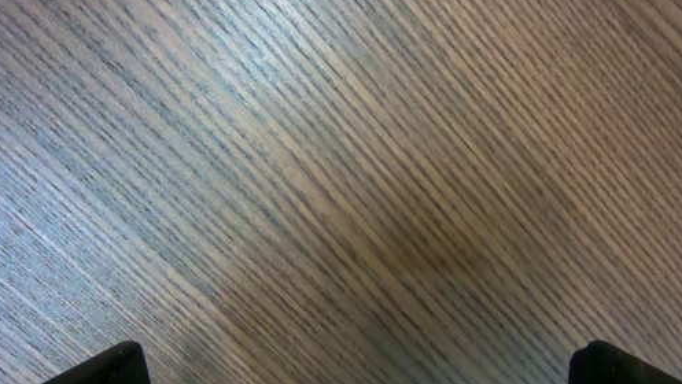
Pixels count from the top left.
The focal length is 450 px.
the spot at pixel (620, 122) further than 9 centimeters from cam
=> Yes.
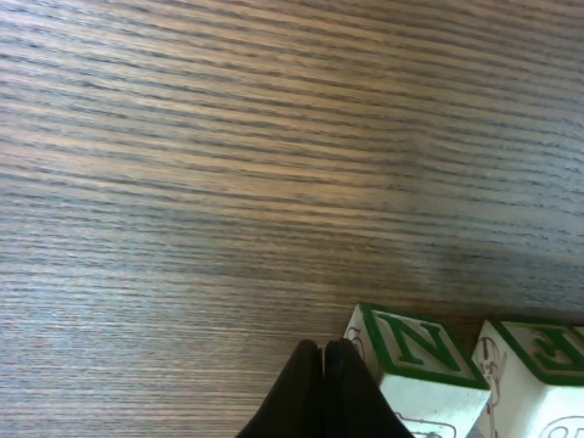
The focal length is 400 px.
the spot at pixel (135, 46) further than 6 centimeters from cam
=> Yes.
